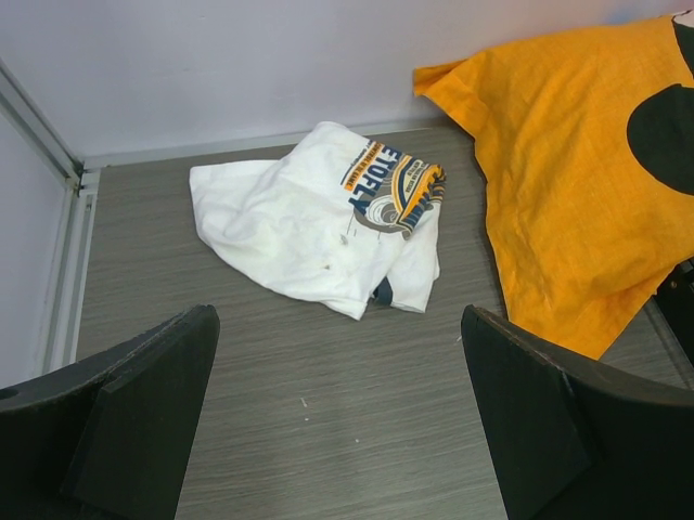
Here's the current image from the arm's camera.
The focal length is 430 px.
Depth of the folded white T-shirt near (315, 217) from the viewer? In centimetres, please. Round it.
52 centimetres
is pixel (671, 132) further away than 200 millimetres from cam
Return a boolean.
true
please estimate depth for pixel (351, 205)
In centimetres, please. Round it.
53 centimetres
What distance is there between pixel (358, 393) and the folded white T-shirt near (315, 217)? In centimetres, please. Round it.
21 centimetres
